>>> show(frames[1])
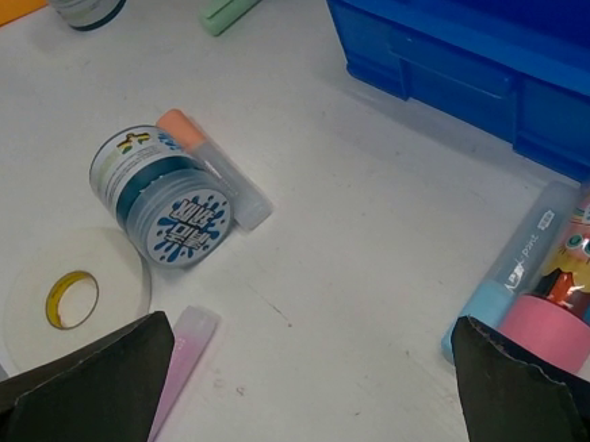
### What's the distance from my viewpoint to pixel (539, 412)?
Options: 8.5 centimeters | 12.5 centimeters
8.5 centimeters

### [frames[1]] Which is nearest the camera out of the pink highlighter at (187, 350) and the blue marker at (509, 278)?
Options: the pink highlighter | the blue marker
the blue marker

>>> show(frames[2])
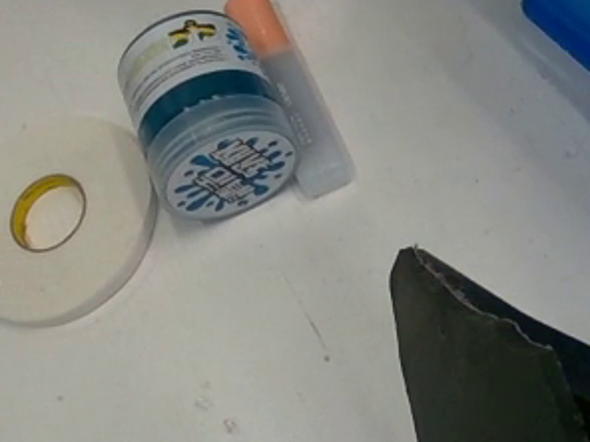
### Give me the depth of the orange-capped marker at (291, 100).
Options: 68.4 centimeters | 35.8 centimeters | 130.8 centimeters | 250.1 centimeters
35.8 centimeters

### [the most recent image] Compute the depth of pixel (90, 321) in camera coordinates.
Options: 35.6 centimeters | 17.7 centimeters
35.6 centimeters

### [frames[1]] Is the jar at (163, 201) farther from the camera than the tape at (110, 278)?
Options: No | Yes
No

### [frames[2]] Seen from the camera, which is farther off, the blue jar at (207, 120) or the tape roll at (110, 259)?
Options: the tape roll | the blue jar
the tape roll

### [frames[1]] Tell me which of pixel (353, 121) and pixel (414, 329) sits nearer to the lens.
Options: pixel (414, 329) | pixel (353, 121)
pixel (414, 329)

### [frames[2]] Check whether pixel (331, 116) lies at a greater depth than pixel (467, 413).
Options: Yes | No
Yes

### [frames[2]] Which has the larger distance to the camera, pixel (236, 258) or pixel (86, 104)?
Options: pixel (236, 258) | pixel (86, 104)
pixel (86, 104)

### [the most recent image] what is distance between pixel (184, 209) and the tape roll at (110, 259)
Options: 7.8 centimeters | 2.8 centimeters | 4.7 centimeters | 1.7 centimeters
4.7 centimeters

